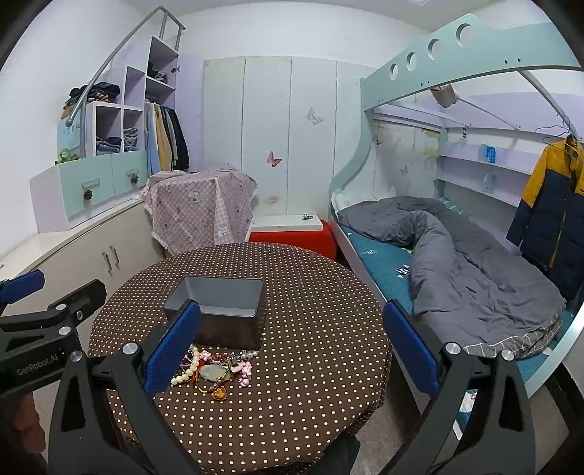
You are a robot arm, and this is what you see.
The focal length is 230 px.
Am I right that the spot at (356,375) is closer to the camera than the spot at (435,209), or not? (yes/no)
yes
Give me the depth of the spot at (273,205). (in centimetres)
196.6
What's the distance from my viewpoint to the spot at (448,172)? (in centimetres)
172.0
